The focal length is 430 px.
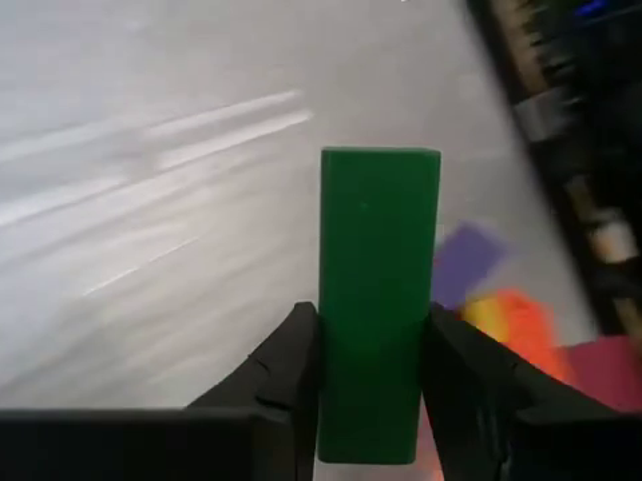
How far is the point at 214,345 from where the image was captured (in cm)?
19.7

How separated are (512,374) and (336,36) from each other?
0.983 ft

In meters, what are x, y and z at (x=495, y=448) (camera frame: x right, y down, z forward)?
(0.025, 0.029, 0.060)

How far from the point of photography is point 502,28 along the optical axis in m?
0.51

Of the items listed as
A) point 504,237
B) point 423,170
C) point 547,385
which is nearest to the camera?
point 547,385

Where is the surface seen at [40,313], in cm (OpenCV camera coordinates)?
(-10.2, 2.7, 15.5)

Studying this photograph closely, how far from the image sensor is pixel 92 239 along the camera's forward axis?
173mm

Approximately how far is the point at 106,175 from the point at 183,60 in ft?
0.26

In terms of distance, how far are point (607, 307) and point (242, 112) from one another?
1.684 ft

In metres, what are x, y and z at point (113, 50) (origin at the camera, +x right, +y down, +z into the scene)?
(-0.095, -0.087, 0.197)

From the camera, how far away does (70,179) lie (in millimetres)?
172

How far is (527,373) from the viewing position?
6.6 centimetres

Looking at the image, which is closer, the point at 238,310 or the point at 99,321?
the point at 99,321

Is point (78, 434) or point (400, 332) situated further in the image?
point (400, 332)

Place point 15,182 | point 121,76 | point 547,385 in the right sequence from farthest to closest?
1. point 121,76
2. point 15,182
3. point 547,385

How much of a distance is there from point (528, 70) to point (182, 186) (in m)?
0.49

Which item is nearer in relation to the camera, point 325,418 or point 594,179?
point 325,418

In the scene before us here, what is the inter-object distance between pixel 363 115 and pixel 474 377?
27.0 cm

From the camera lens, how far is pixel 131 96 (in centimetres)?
19.8

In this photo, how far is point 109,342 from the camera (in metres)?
0.17

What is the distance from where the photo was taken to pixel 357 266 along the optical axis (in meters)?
0.09

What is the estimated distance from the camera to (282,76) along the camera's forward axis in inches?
10.51

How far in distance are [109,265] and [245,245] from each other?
67mm
